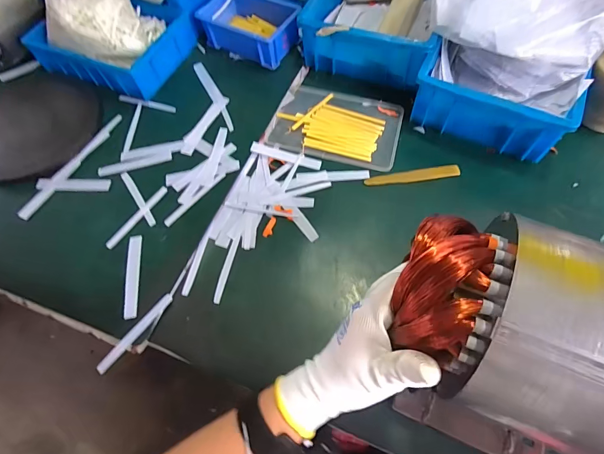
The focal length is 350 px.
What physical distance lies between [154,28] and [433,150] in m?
0.472

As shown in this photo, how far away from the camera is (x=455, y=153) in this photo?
480 mm

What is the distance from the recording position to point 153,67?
526 mm

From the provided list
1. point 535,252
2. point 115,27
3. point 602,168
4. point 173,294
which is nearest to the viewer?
point 535,252

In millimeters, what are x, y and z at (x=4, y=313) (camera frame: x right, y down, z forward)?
(-1014, 295, 1266)

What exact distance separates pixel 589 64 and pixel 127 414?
1.330 meters

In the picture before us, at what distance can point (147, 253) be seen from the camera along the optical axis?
1.415 feet

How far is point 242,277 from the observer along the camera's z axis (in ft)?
1.382

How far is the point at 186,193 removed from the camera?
0.465 m

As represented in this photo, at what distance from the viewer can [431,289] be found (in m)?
0.245

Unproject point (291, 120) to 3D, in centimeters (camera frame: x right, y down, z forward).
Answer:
(-1.4, -15.4, 51.1)

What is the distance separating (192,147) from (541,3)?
45.6cm

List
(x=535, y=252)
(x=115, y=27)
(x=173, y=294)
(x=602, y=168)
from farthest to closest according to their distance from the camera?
(x=115, y=27) > (x=602, y=168) > (x=173, y=294) > (x=535, y=252)

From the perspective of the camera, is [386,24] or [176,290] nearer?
[176,290]

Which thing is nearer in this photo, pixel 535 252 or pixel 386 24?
pixel 535 252

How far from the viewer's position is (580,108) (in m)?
0.405

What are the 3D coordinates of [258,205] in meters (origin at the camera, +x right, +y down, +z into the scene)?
(-0.056, -0.029, 0.460)

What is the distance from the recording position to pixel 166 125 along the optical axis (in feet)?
1.734

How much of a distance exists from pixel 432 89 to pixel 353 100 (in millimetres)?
126

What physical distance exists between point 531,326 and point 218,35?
58.4 cm

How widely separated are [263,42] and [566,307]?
0.499m

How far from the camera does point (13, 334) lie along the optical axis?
4.134 feet

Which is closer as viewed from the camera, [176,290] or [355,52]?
[176,290]
